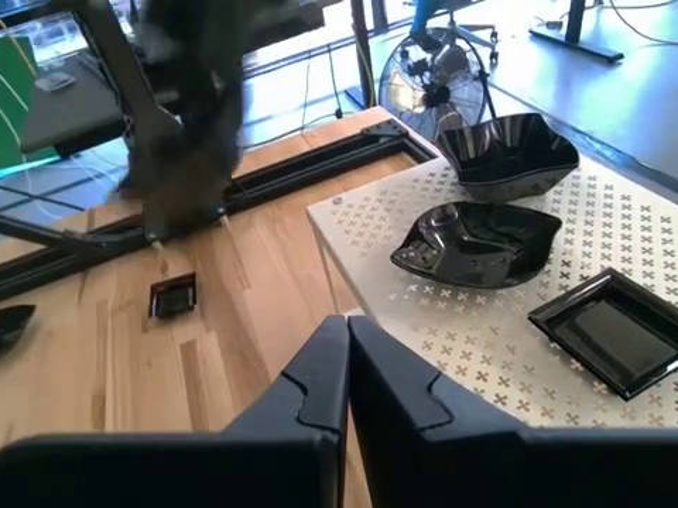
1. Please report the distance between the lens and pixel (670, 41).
2.81 m.
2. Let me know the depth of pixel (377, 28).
3.22 m.
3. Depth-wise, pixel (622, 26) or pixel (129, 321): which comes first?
Pixel (129, 321).
